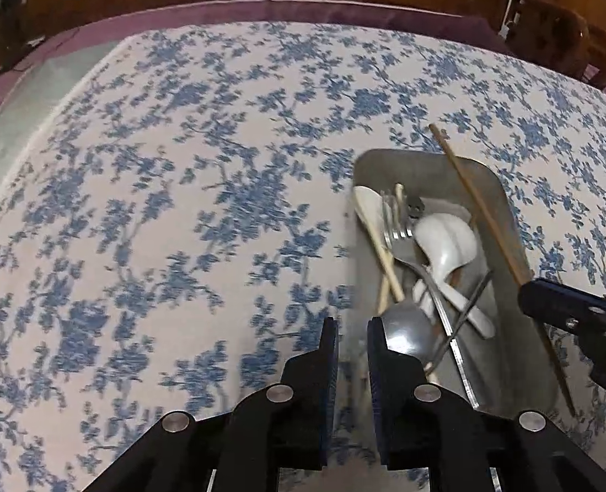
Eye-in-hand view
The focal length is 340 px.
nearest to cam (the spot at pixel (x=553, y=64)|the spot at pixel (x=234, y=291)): the spot at pixel (x=234, y=291)
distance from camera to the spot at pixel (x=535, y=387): 17.8cm
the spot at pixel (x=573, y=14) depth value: 47.1cm
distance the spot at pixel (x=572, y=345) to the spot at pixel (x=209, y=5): 127.9cm
